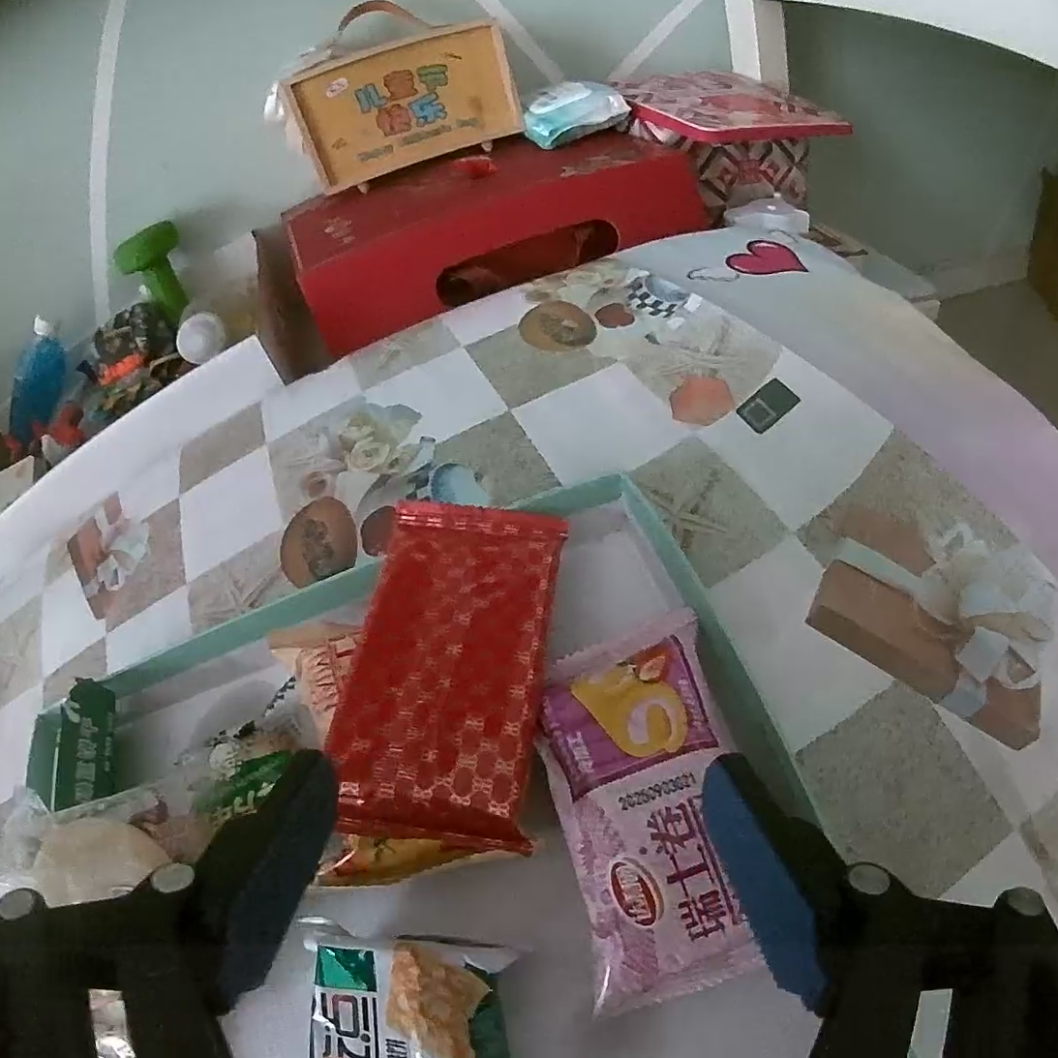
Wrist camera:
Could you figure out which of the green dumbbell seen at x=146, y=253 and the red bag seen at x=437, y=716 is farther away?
the green dumbbell

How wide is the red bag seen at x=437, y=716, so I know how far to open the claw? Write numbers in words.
five centimetres

